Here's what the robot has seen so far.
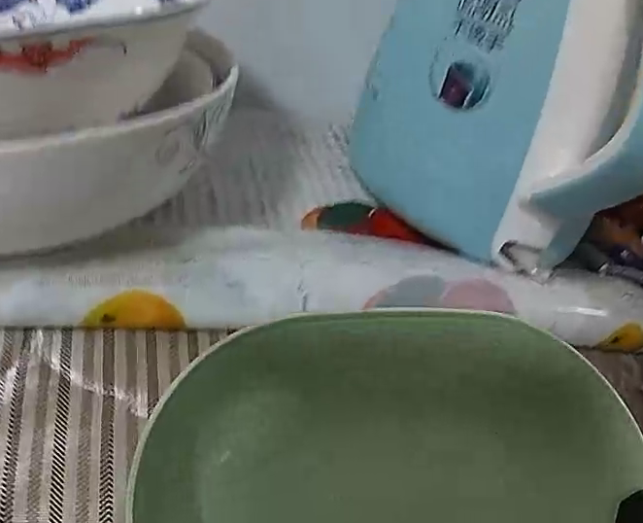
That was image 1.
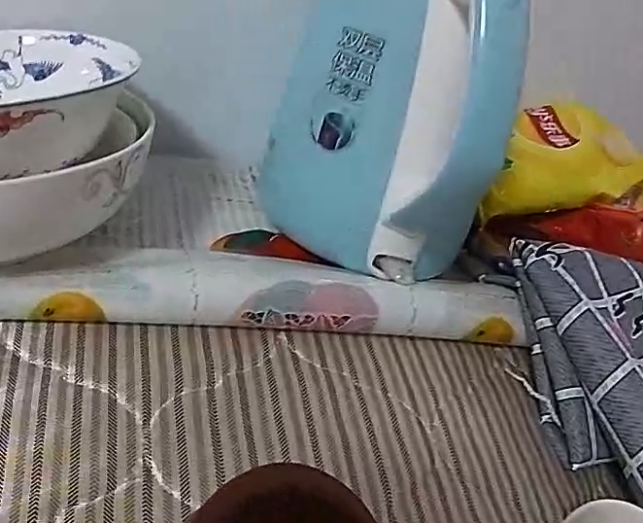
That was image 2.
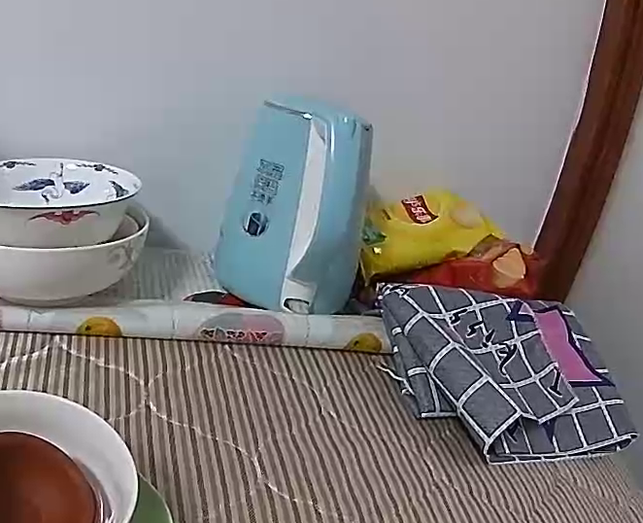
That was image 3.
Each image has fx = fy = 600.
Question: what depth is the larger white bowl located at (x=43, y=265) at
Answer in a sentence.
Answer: The distance between the camera and the larger white bowl located at (x=43, y=265) comes out to 43.7 cm.

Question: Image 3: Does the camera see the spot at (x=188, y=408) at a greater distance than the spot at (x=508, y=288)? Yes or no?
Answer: no

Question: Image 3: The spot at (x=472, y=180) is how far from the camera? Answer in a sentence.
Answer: The distance from the camera to the spot at (x=472, y=180) is 78.7 cm.

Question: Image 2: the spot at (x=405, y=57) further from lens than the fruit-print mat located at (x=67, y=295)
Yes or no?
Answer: yes

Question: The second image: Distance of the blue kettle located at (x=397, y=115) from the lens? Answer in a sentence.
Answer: The distance between the camera and the blue kettle located at (x=397, y=115) comes out to 32.1 cm.

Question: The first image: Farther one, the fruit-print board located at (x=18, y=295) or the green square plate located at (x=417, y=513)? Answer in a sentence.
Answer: Of the two, the fruit-print board located at (x=18, y=295) and the green square plate located at (x=417, y=513), the farther is the fruit-print board.

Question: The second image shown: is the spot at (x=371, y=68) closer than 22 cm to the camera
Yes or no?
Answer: no

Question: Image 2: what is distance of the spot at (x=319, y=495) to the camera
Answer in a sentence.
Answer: The distance from the camera to the spot at (x=319, y=495) is 12.5 cm.

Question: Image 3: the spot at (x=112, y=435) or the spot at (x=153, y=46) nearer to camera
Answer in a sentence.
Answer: For the spot at (x=112, y=435) versus the spot at (x=153, y=46), closer to the camera is the spot at (x=112, y=435).

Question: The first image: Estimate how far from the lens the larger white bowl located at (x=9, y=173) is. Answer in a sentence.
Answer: Seen from the camera, the larger white bowl located at (x=9, y=173) lies at a depth of 15.9 cm.

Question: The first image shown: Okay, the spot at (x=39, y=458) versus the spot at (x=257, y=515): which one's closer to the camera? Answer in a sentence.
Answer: The nearer to the camera, of the spot at (x=39, y=458) and the spot at (x=257, y=515), is the spot at (x=257, y=515).

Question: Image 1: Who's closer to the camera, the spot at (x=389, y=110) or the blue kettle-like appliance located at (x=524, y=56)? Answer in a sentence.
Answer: In the depth comparison of the spot at (x=389, y=110) and the blue kettle-like appliance located at (x=524, y=56), the closer one is the blue kettle-like appliance located at (x=524, y=56).

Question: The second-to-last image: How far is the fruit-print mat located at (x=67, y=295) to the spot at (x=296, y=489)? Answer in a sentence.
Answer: Going straight from the fruit-print mat located at (x=67, y=295) to the spot at (x=296, y=489) covers 19.1 cm.

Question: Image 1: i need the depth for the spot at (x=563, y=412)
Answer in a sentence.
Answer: In camera coordinates, the spot at (x=563, y=412) has a depth of 16.2 cm.

